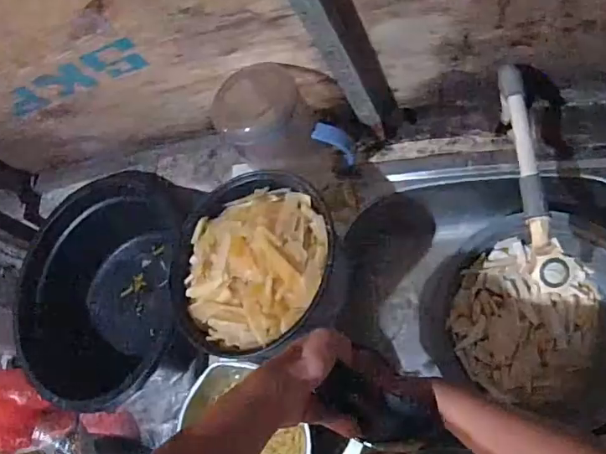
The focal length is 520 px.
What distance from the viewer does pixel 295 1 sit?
1.635ft

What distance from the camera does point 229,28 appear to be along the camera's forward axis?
604 millimetres

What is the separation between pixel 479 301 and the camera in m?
0.683

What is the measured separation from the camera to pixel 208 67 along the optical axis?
2.193 feet

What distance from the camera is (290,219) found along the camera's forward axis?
0.655 meters

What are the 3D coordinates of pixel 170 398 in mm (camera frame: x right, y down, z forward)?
(-261, 311, 917)

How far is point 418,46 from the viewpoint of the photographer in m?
0.614

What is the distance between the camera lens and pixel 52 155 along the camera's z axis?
0.895m

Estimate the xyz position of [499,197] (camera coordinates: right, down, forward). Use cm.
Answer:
(29.8, -5.0, 75.3)

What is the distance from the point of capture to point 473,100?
726 mm

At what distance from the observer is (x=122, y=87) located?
71.6 centimetres

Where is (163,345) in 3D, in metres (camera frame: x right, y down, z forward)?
(-0.280, 0.221, 0.971)
